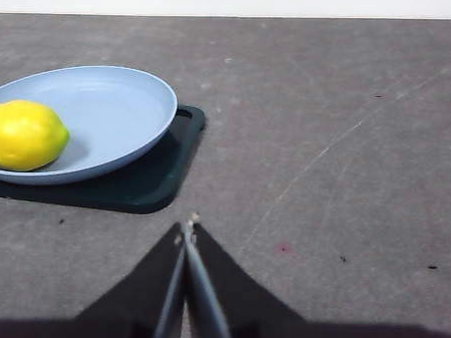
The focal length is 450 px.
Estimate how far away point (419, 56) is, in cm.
56.4
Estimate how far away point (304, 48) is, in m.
0.605
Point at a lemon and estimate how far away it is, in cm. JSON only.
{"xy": [19, 135], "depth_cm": 34.0}
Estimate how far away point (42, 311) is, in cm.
26.3
